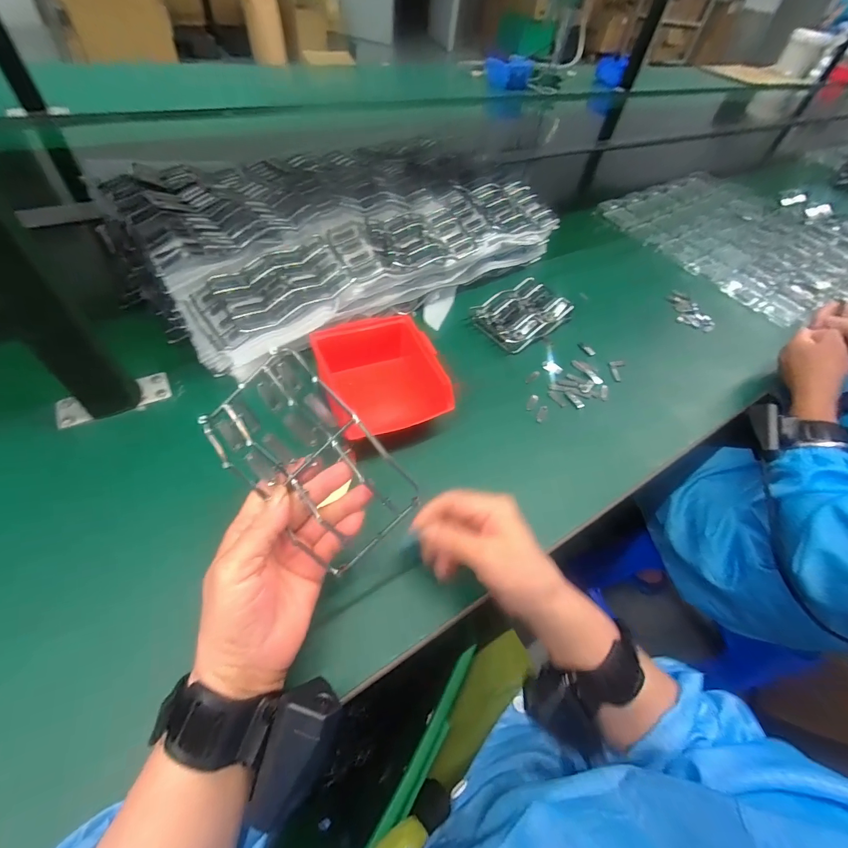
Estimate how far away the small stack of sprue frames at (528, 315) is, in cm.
60.7
